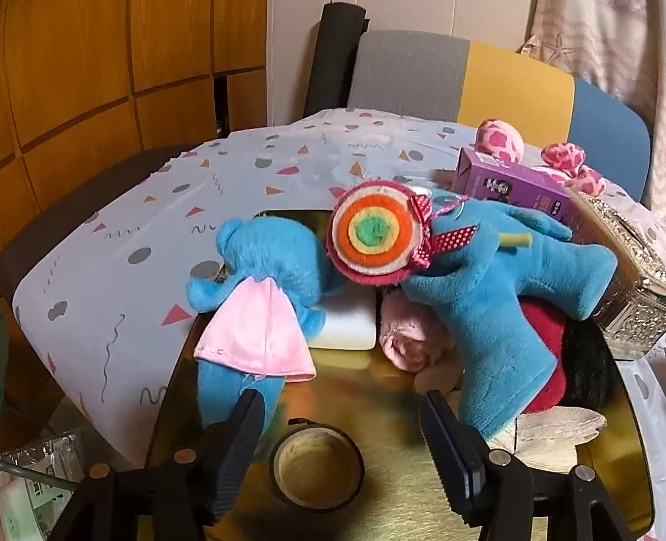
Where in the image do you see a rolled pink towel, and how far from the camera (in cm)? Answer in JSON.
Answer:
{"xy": [407, 334], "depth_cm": 18.2}

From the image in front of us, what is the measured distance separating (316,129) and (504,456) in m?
0.704

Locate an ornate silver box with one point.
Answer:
(637, 304)

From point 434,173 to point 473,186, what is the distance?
231mm

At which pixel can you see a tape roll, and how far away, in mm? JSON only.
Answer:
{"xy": [316, 471], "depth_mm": 144}

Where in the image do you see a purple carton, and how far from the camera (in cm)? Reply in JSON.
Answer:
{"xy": [511, 188], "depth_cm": 25.4}

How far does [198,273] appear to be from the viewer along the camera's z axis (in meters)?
0.280

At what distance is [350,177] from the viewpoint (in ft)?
1.427

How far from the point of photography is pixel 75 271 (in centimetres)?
28.6

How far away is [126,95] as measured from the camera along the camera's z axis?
62.9 centimetres

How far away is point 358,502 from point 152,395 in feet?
0.495

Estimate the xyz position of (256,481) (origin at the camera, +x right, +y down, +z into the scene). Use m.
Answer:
(-0.043, 0.114, 0.138)

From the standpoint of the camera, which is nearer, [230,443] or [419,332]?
[230,443]

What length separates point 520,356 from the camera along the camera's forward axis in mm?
124

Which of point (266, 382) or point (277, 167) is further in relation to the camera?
point (277, 167)

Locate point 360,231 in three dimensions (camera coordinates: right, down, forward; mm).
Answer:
(15, -21, 165)

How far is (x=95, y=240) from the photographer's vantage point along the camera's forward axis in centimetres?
34.0

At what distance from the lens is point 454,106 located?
0.832m

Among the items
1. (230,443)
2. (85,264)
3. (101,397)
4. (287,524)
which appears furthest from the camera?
(85,264)

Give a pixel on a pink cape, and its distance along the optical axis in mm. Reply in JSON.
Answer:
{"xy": [256, 335], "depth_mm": 160}

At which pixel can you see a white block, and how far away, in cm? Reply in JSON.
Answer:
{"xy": [349, 324], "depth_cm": 20.3}

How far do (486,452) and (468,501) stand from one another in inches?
0.65

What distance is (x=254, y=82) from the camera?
1.162m
